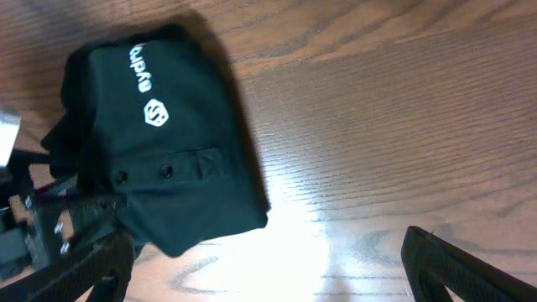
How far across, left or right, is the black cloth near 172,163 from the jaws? 86 mm to the left
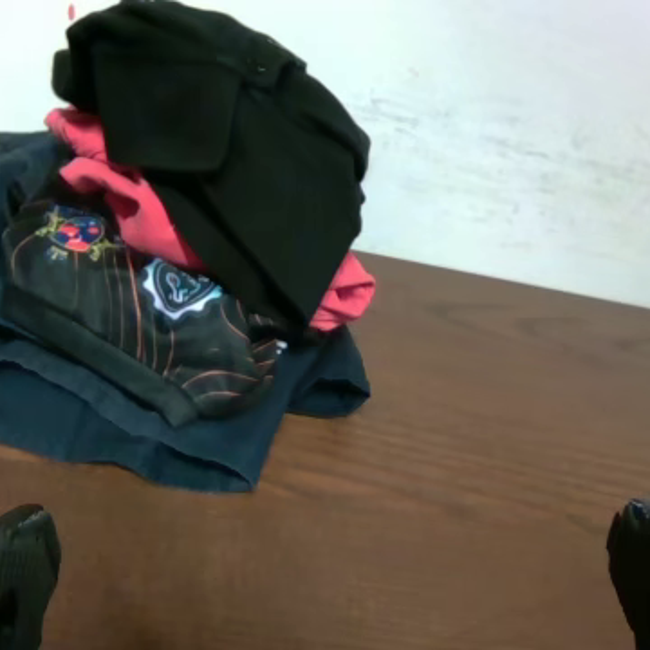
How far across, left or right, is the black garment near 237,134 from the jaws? 52 mm to the left
